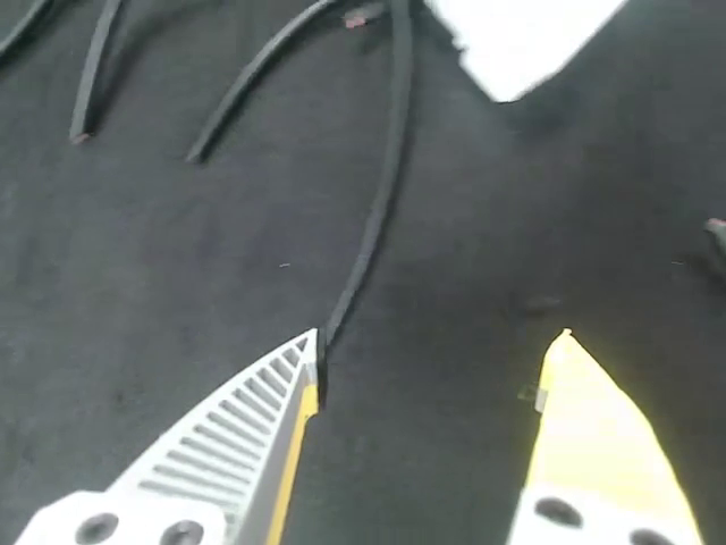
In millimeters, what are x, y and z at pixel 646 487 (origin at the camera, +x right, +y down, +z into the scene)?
(44, 33, 77)

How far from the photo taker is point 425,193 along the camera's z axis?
6.61 inches

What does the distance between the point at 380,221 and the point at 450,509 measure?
0.098 meters

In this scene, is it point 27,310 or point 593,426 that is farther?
point 27,310

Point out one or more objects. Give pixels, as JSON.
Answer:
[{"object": "black cable", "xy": [386, 170]}]

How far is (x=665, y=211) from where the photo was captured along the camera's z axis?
0.174 meters

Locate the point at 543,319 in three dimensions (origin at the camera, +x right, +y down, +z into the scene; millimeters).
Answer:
(64, 18, 172)

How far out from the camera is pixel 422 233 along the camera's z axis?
0.168m

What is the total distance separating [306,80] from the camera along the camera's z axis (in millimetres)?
164

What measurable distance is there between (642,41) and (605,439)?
144 mm

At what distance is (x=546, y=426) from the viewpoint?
0.092 metres

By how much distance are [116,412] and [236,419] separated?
88 mm

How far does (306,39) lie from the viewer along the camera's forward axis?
6.43 inches

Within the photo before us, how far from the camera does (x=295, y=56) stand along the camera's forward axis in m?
0.163

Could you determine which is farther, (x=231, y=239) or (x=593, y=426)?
(x=231, y=239)

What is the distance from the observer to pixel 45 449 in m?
0.163

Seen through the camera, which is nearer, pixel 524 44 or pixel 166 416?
pixel 524 44

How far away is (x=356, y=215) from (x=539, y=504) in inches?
4.26
